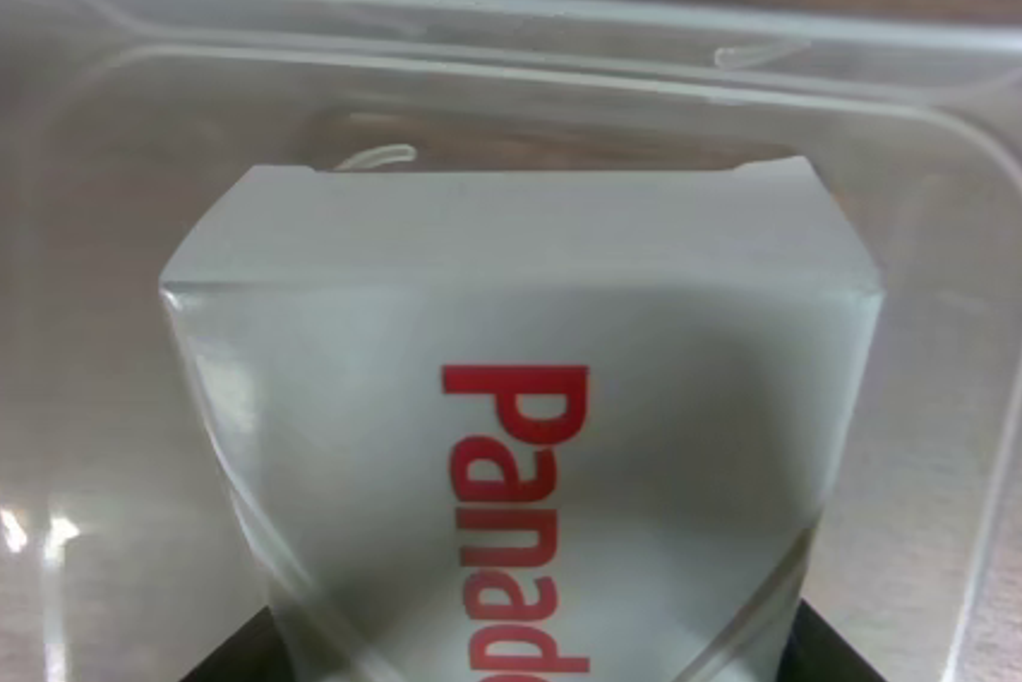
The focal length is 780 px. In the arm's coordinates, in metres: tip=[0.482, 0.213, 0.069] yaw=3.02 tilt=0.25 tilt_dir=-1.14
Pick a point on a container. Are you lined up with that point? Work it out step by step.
Container: at (27, 78)
Spot straight below the gripper: (495, 629)
Error right in the image ~ -0.113 m
Error up in the image ~ 0.074 m
Image right, in the arm's axes = (cos(yaw), sin(yaw)) = (cos(3.02), sin(3.02)) = (-0.993, 0.121)
Image up, in the arm's axes = (-sin(yaw), cos(yaw)) = (-0.121, -0.993)
Move = error right * image right + error up * image up = -0.113 * (-0.993, 0.121) + 0.074 * (-0.121, -0.993) = (0.103, -0.087) m
Goal = tip + move = (0.482, 0.213) + (0.103, -0.087) = (0.585, 0.126) m
Length of the move = sqrt(0.103**2 + (-0.087)**2) = 0.135 m
Lined up (within 0.02 m)? 0.135 >= 0.02, so no
